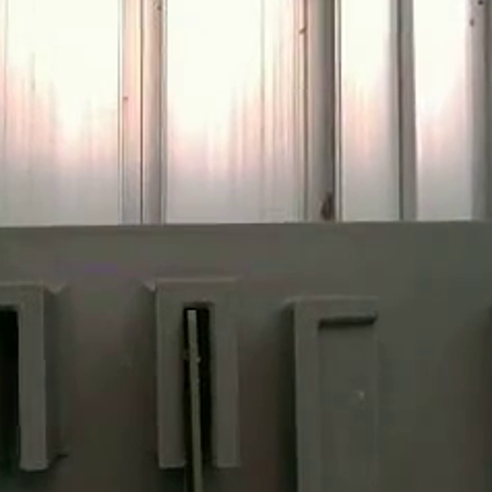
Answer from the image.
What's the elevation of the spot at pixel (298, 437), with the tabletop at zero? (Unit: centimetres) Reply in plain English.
Its height is 1.6cm.
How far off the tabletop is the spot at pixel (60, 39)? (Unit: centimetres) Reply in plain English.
It's 0.0cm up.
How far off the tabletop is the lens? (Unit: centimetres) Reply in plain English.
The camera is at 18.4cm.
